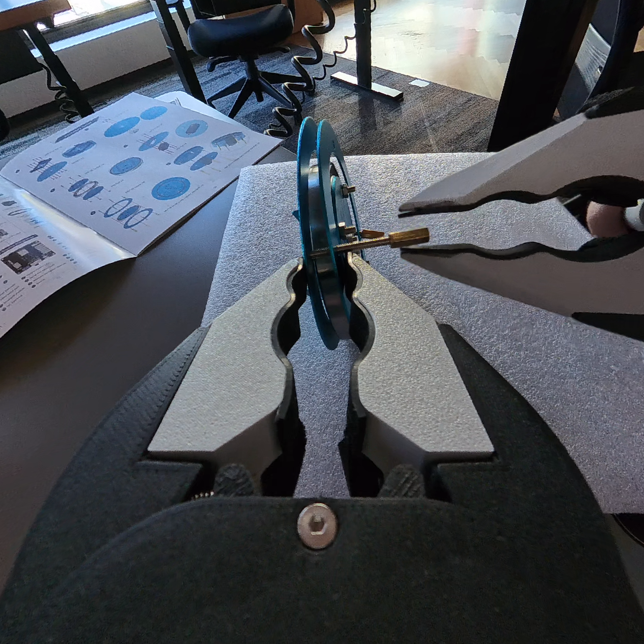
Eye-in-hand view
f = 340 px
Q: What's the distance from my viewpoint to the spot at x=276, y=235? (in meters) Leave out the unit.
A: 0.277
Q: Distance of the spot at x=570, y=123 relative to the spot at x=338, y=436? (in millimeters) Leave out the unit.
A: 164
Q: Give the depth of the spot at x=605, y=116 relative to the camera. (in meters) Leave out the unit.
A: 0.096
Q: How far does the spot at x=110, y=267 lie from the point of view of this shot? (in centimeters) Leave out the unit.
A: 28.8
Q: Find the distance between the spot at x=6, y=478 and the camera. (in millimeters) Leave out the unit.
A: 201
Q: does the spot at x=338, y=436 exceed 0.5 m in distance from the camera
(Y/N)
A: N
